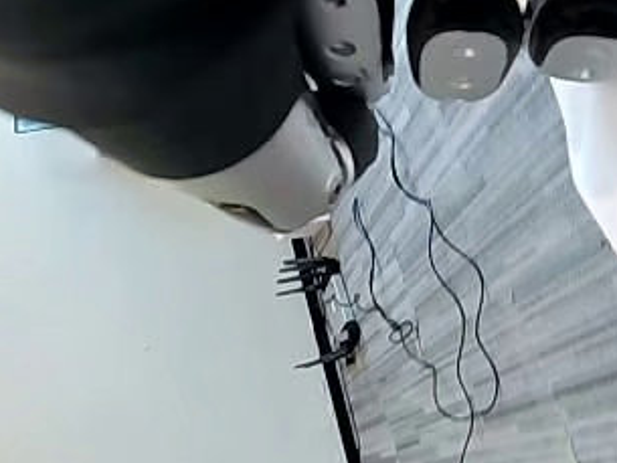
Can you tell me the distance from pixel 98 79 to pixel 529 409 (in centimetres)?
106.7

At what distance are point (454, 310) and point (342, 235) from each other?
679 millimetres

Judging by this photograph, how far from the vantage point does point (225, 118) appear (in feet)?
0.252

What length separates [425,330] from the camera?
1354 millimetres

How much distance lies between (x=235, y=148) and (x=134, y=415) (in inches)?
70.53

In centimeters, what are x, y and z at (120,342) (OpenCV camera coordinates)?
(-49.5, 29.2, 179.9)

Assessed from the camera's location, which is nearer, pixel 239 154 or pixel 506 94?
pixel 239 154

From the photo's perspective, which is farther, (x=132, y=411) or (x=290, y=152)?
(x=132, y=411)

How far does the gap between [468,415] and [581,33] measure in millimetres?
1202

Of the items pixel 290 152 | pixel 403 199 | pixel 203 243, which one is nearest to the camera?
pixel 290 152

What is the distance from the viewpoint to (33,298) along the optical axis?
176.7 centimetres

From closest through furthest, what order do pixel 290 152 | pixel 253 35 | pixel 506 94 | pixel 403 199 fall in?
1. pixel 253 35
2. pixel 290 152
3. pixel 506 94
4. pixel 403 199

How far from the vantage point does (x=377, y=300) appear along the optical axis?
162.6 cm

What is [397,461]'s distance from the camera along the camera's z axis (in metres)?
1.607

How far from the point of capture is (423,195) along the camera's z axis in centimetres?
129.5

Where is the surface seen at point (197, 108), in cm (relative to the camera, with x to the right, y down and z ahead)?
(-1.2, -1.4, 7.2)

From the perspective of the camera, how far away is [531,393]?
0.996 m

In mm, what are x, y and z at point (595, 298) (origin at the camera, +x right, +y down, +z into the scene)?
(406, 96, 830)

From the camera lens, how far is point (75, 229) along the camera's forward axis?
6.088ft

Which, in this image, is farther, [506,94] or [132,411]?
[132,411]

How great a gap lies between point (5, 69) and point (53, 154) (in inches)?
78.07

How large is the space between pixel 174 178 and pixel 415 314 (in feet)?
4.418

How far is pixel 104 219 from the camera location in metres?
1.895
